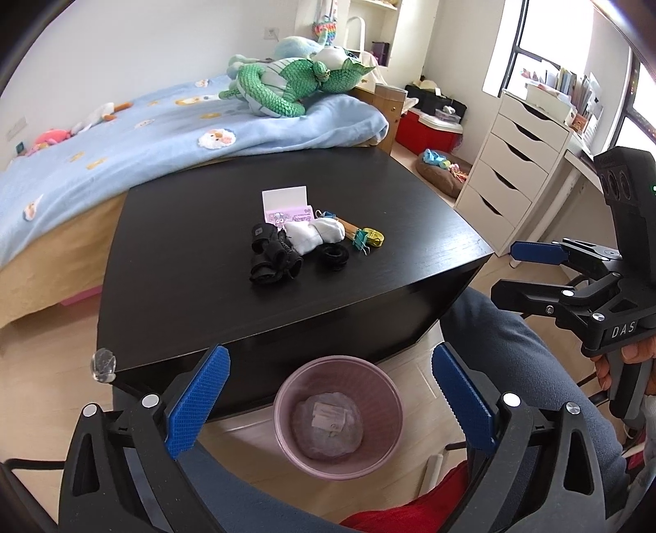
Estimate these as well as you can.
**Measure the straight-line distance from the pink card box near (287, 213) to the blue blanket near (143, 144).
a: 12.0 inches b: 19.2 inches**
b

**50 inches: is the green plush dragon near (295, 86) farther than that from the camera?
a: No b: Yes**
a

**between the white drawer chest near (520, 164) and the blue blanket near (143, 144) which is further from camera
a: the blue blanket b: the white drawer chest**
b

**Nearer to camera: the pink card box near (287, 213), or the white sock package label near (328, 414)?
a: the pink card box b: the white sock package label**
a

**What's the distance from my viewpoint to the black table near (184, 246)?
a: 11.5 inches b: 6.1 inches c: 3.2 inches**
a

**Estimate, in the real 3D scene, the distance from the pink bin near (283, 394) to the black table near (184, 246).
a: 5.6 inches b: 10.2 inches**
b

